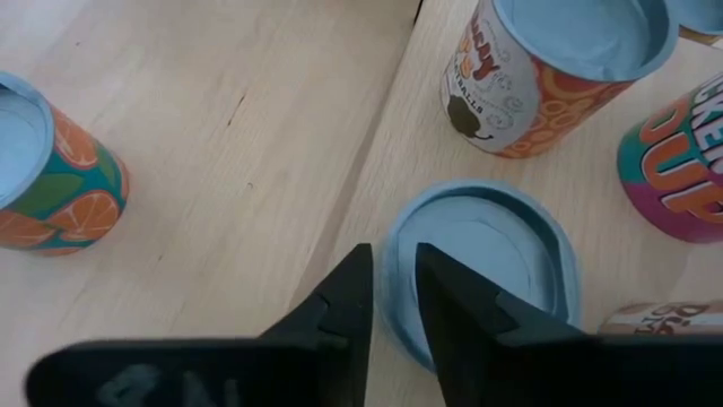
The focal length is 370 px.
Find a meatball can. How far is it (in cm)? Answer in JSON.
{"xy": [555, 68], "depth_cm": 11.3}
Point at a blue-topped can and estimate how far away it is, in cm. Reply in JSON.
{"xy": [486, 254], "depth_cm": 12.2}
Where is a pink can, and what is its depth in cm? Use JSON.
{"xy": [684, 158], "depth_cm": 13.7}
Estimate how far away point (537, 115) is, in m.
0.13
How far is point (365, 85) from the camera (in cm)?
22.4
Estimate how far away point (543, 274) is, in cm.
12.1
